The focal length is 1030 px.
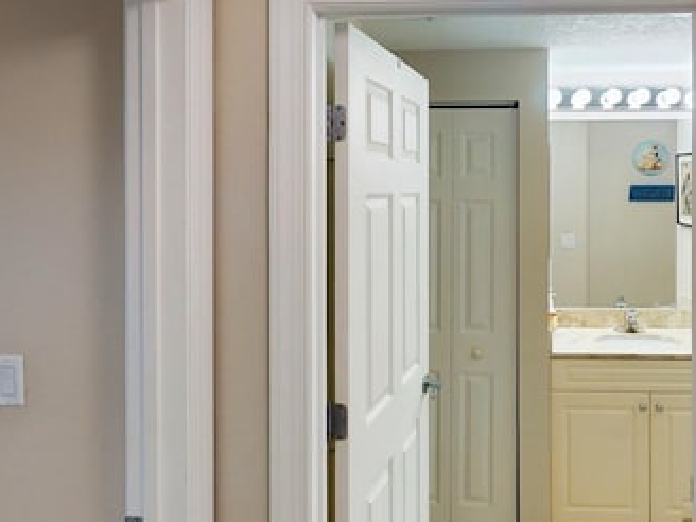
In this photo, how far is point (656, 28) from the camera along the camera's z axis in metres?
4.10

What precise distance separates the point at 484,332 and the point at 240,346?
261 cm

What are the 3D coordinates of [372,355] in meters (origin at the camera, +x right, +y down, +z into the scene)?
(0.06, 0.23, 2.46)

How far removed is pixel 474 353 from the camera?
4.41m

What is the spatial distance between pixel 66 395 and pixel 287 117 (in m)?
0.66

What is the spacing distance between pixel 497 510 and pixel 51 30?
3.21 meters

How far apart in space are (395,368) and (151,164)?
1.15 meters

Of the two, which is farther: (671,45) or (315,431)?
(671,45)

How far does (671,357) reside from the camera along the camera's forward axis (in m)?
4.47

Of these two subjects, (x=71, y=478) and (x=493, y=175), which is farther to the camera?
(x=493, y=175)

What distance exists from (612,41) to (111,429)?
10.3 ft

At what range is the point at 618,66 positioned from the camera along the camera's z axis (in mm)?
4953

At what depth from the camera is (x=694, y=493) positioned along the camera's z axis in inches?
77.3

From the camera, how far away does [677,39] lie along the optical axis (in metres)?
4.34

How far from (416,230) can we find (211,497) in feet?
4.44

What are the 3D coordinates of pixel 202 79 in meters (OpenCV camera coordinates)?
(-0.26, -0.33, 1.84)

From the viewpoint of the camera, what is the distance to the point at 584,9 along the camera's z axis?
1.98 metres

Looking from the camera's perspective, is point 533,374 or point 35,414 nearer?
point 35,414

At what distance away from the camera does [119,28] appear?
1847mm

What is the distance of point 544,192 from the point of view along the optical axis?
4.34 meters

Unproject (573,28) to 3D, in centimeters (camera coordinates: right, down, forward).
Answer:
(85, -88, 403)
